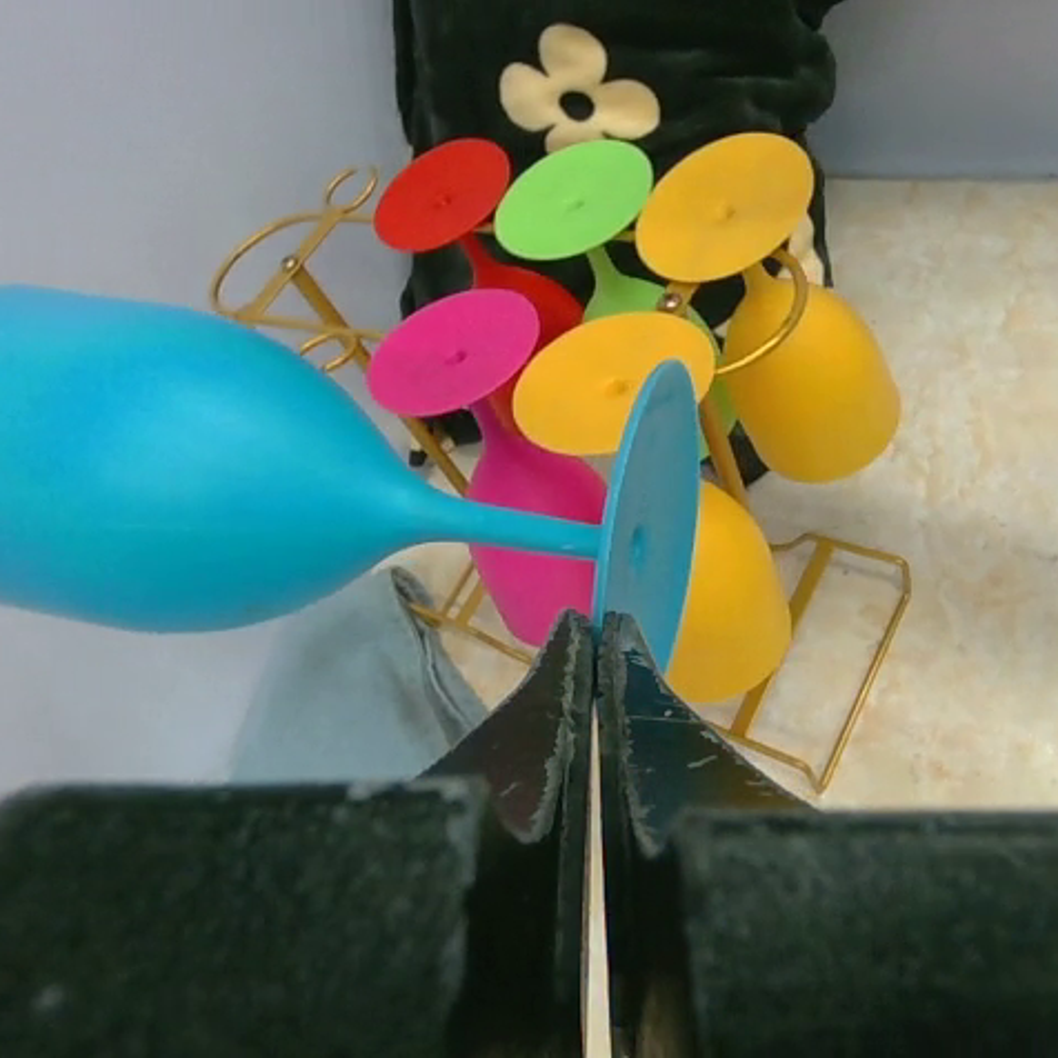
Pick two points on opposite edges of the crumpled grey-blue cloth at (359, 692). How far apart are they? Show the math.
Real size ≈ 19.3 cm
Edge pixels: (232, 758), (443, 649)
Apparent size = sqrt((443 - 232)^2 + (758 - 649)^2) = 237 px
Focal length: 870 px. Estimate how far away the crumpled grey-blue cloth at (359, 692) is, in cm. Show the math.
Depth = focal length * real size / apparent size = 870 * 19.3 / 237 = 70.8 cm
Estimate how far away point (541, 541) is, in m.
0.17
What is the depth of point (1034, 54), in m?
0.70
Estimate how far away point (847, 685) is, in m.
0.58
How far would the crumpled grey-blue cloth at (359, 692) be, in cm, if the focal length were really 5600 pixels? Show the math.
Depth = focal length * real size / apparent size = 5600 * 19.3 / 237 = 456.0 cm
